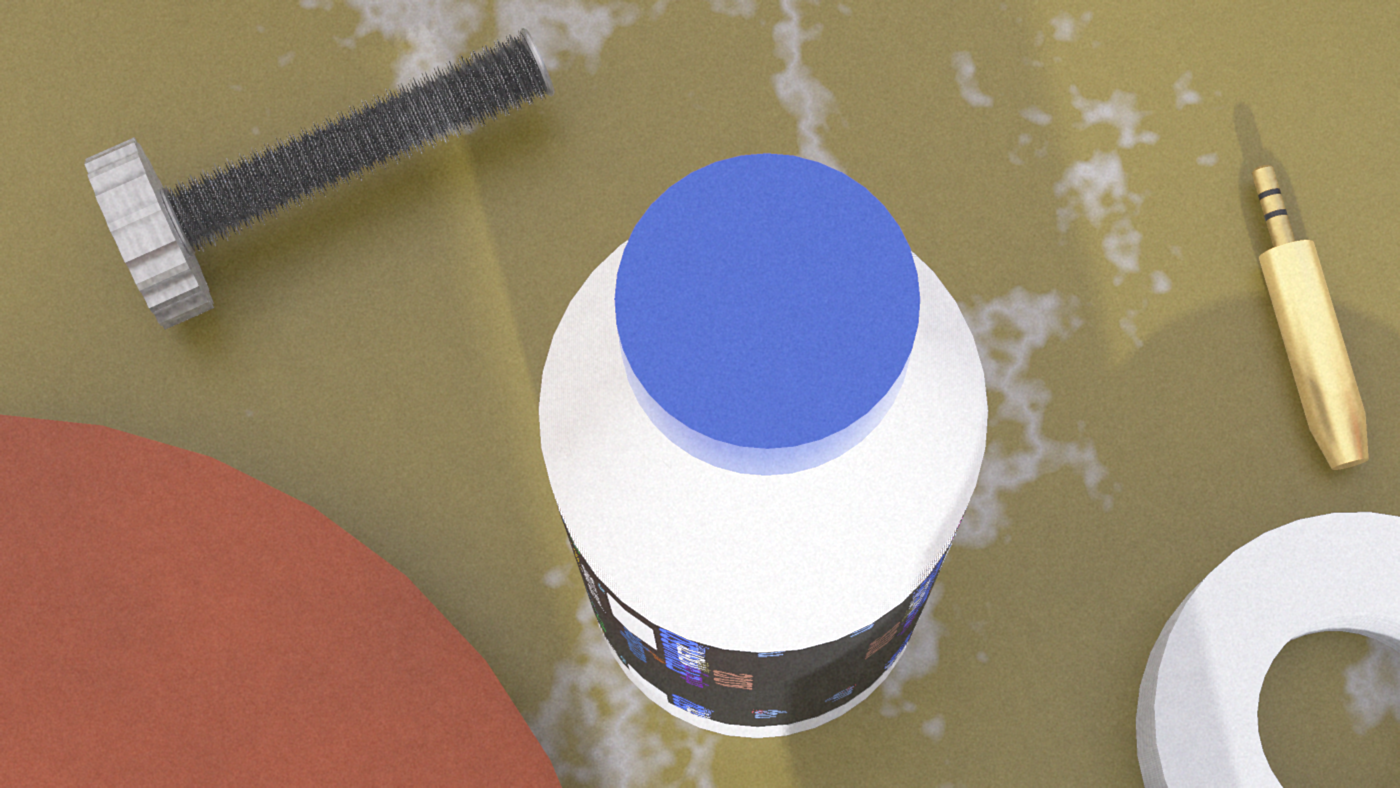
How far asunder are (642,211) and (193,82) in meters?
0.076

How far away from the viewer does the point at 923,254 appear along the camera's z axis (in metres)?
0.428

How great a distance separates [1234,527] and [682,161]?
10.5 cm

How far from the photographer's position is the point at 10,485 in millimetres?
405

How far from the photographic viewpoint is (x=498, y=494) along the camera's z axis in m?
0.420

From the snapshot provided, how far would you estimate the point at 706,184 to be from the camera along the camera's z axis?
0.874ft

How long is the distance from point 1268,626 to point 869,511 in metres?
0.125

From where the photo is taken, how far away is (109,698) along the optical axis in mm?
407

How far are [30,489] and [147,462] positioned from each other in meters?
0.019

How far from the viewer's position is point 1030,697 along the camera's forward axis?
411 millimetres

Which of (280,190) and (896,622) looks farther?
(280,190)

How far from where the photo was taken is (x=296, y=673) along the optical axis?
0.401 meters

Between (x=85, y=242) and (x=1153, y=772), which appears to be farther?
(x=85, y=242)

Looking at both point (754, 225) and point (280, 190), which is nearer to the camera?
point (754, 225)

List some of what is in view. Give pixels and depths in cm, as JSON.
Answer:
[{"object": "bottle", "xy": [762, 443], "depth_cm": 26.0}, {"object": "plug", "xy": [1311, 334], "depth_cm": 41.5}]

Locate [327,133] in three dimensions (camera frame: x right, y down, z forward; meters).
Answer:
(-0.058, -0.040, 0.416)

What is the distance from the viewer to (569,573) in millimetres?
417

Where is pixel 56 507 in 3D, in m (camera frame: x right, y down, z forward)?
(-0.097, 0.017, 0.405)
